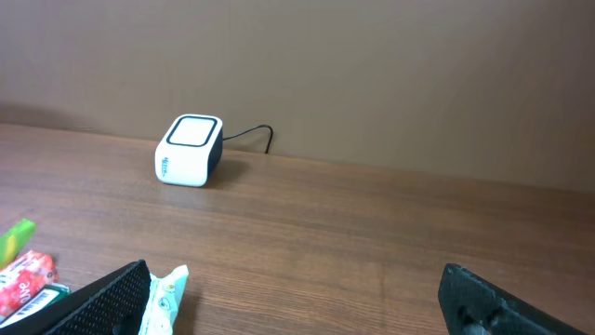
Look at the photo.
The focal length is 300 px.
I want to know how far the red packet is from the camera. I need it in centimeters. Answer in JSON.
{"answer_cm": 25.6}
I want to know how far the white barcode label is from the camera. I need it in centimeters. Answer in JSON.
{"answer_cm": 25.3}
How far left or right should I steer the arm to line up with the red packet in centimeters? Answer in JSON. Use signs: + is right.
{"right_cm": -22.7}
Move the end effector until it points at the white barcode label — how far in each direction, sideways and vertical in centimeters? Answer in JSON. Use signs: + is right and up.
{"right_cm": -21.4, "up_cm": -13.6}
